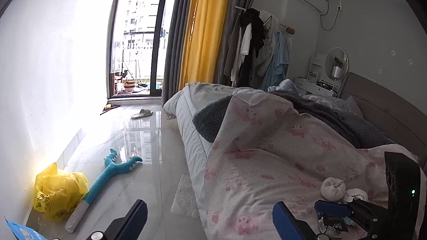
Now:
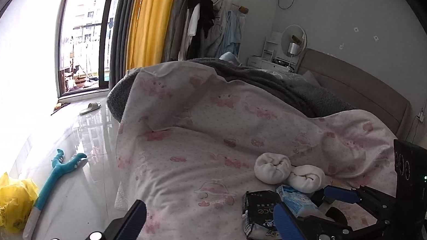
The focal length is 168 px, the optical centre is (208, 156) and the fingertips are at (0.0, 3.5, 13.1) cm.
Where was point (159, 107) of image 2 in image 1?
[251, 132]
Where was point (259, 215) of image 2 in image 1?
[330, 221]
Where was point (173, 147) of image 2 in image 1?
[260, 166]
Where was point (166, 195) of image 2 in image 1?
[263, 204]
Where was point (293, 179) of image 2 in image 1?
[346, 198]
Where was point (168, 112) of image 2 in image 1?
[254, 136]
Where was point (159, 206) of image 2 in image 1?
[256, 213]
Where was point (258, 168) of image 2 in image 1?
[324, 188]
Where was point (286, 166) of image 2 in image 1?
[343, 188]
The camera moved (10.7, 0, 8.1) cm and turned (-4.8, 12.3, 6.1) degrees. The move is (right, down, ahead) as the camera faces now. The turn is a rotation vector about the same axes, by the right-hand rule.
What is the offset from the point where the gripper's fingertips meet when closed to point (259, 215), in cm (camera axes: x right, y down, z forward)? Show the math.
Match in image 1: (330, 221)
Lens distortion: too large to triangulate
Estimated depth ≈ 19.0 cm
Right of the camera ≈ 6.2 cm
Down from the camera ≈ 7.2 cm
Offset = (right, down, depth) - fingertips = (6.2, 7.2, 19.0) - (0.0, 3.5, 13.1) = (6.2, 3.7, 5.9) cm
Would the fingertips close on that exact spot? no
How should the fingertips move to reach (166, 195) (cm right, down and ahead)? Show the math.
Match in image 1: (263, 204)
Lens distortion: too large to triangulate
Estimated depth ≈ 23.7 cm
Right of the camera ≈ -6.2 cm
Down from the camera ≈ 5.7 cm
Offset = (right, down, depth) - fingertips = (-6.2, 5.7, 23.7) - (0.0, 3.5, 13.1) = (-6.2, 2.2, 10.6) cm
Would the fingertips close on that exact spot? no
